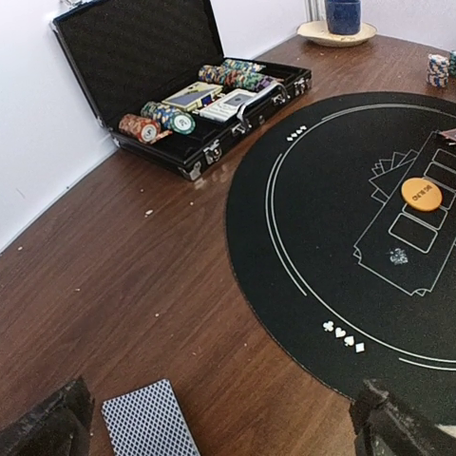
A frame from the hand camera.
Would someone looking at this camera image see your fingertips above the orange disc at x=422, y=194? no
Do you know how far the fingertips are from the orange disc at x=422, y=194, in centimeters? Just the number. 32.3
